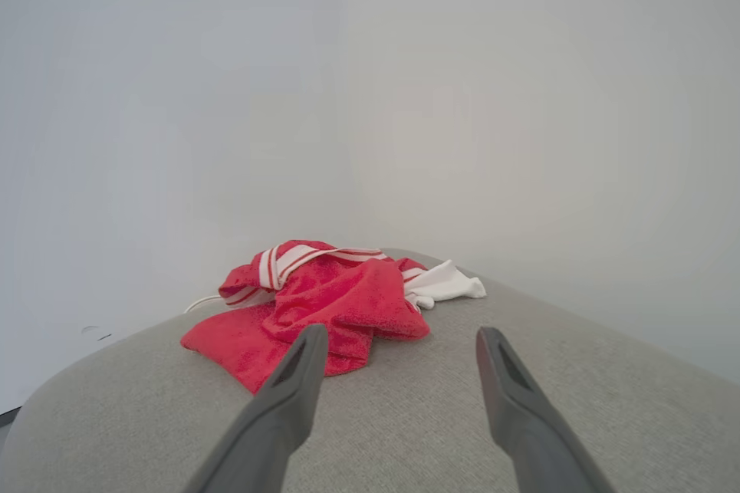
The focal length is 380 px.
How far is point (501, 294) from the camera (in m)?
0.433
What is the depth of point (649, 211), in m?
0.457
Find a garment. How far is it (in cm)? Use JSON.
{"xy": [320, 302], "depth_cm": 33.7}
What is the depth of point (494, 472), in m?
0.228
